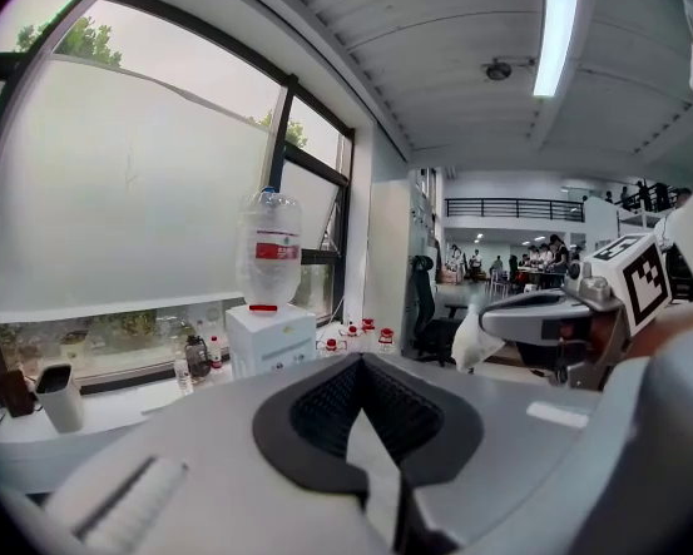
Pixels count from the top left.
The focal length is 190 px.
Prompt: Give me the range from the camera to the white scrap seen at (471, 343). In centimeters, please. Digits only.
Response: 18

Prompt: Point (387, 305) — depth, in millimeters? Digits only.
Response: 1722

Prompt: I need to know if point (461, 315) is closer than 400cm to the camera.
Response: Yes

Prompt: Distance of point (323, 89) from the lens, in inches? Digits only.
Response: 50

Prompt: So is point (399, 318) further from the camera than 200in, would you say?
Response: No

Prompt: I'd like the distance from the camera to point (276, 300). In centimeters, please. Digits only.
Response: 71

